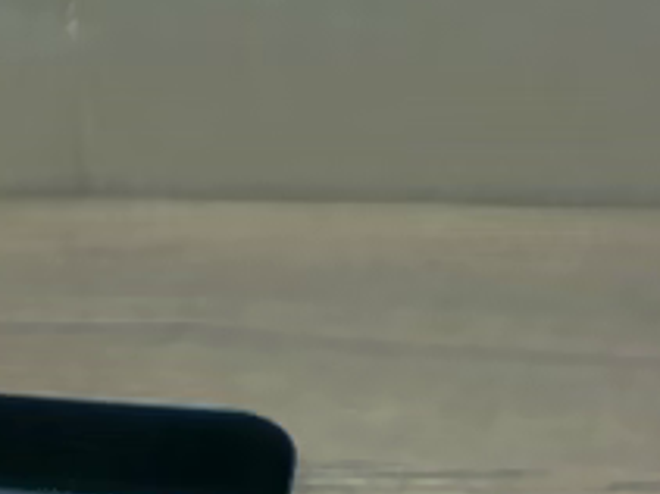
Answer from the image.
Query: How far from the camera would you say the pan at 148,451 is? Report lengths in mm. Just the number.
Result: 367
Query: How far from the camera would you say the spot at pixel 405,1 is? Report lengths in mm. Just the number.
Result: 577
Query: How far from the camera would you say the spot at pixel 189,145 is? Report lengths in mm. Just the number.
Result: 625
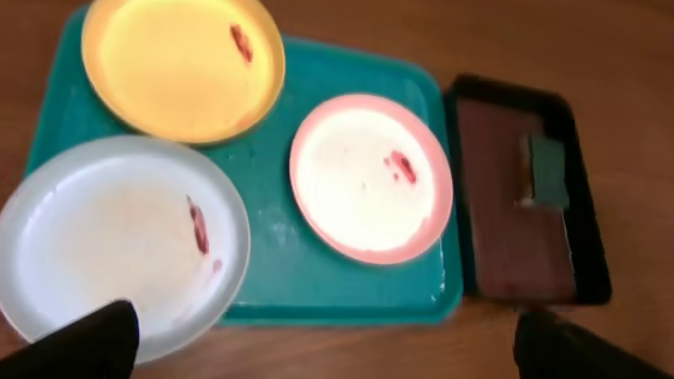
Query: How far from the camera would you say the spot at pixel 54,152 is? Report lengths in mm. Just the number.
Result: 324
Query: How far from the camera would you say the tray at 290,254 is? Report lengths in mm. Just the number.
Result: 374
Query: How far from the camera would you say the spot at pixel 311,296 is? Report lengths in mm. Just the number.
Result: 370
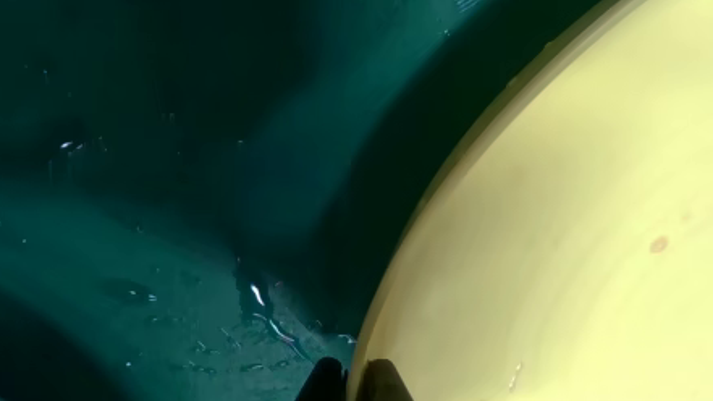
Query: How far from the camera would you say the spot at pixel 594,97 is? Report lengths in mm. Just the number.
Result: 87
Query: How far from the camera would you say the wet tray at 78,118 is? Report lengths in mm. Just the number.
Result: 79
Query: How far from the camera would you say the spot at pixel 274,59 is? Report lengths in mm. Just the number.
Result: 78
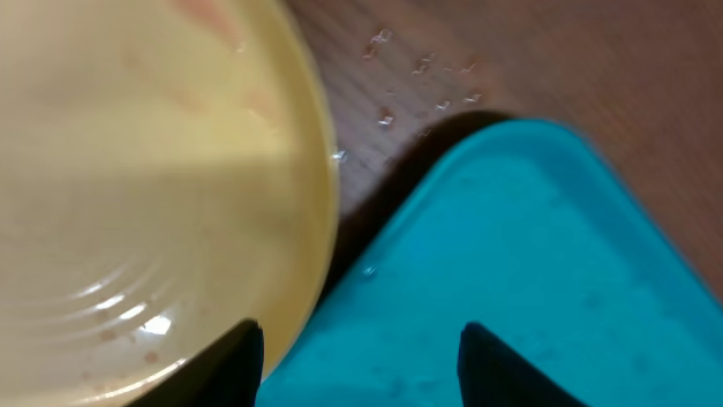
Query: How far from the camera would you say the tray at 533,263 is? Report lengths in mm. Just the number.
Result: 173
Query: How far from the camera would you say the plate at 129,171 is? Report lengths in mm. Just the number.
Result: 121
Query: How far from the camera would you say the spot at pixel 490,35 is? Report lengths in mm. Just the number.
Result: 148
